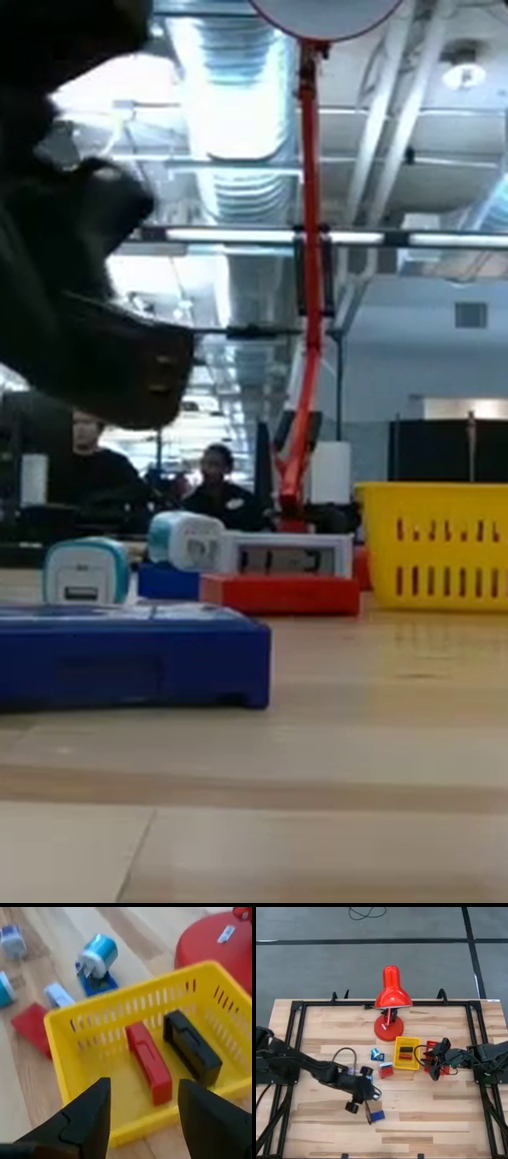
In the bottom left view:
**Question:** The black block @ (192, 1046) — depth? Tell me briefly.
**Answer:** Around 21.2 cm.

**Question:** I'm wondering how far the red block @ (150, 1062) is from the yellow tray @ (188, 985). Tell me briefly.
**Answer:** Just about 8.3 cm.

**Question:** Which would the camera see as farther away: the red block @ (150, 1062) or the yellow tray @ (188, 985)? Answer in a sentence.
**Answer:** The yellow tray sits farther back.

